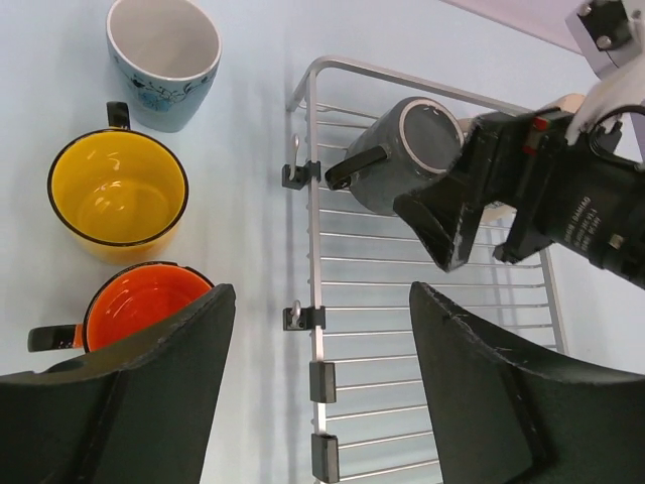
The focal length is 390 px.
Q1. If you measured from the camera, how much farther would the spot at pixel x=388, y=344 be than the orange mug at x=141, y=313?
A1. 3.7in

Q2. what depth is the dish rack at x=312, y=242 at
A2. 13.5in

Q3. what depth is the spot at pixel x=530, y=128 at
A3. 8.2in

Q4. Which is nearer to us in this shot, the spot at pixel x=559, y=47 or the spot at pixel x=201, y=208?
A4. The spot at pixel x=201, y=208

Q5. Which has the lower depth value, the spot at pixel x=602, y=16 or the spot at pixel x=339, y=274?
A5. The spot at pixel x=602, y=16

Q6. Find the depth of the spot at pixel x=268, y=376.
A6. 14.3in

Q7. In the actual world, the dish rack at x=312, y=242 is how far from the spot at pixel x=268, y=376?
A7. 5.2in

